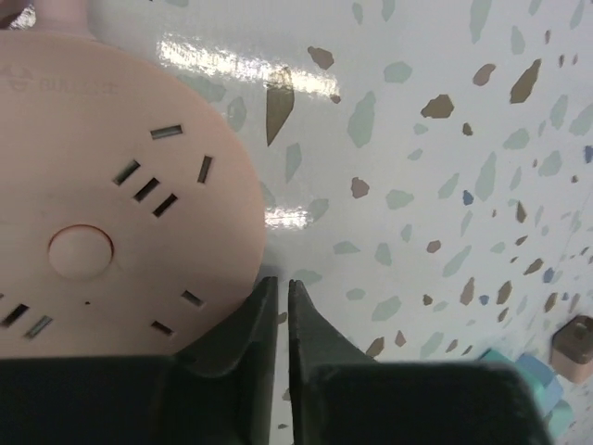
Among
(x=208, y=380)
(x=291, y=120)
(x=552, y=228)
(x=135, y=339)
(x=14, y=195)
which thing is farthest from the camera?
(x=552, y=228)

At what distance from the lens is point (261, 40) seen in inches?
4.69

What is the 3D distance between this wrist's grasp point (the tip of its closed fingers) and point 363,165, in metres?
0.061

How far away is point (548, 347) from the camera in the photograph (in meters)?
0.316

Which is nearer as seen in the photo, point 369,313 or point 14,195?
point 14,195

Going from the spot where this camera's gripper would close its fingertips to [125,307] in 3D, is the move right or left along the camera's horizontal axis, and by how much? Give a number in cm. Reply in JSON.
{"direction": "left", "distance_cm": 4.2}

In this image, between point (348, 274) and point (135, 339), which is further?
point (348, 274)

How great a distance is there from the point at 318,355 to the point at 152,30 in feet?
0.331

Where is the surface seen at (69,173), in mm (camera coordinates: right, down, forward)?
(-56, -13, 87)

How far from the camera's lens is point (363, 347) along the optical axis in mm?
201

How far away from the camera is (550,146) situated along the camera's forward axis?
8.31 inches

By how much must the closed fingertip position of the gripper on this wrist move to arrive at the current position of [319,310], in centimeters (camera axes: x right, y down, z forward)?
(1.6, 1.7, 2.7)

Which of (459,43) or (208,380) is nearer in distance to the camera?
(208,380)

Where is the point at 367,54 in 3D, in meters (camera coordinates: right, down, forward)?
(0.025, -0.066, 0.138)

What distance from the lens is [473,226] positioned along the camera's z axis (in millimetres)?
206

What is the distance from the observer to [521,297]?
10.29 inches

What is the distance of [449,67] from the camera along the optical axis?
15.7 cm

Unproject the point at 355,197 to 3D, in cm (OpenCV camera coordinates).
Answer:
(2.3, -1.3, 16.0)

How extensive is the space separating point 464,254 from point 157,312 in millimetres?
174

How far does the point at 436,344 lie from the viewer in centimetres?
23.3

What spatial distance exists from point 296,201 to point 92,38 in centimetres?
8.5

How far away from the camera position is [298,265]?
160 millimetres

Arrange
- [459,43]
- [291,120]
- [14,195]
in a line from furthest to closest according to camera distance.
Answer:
[459,43] → [291,120] → [14,195]

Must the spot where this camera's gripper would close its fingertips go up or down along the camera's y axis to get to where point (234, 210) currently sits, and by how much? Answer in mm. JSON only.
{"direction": "up", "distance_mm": 29}

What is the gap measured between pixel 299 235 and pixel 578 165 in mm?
201

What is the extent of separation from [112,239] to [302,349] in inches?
2.29
